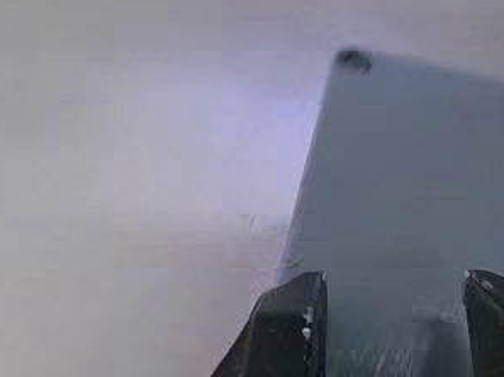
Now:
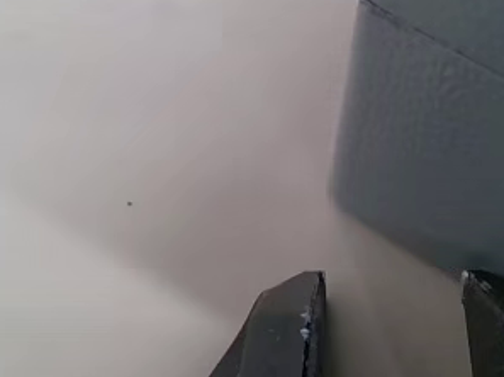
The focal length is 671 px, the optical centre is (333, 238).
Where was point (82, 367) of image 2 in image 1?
out of view
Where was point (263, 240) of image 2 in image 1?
out of view
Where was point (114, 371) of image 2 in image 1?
out of view
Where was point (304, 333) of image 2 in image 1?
on the gripper
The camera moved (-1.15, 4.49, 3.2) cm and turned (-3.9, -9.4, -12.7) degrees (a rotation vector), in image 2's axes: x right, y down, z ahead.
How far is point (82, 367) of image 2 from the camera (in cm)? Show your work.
Match in image 1: out of view, so can't triangulate
Depth by eye: about 9.4 cm
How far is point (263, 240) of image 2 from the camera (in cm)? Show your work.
Match in image 1: out of view, so can't triangulate
Depth by eye: about 10.8 cm
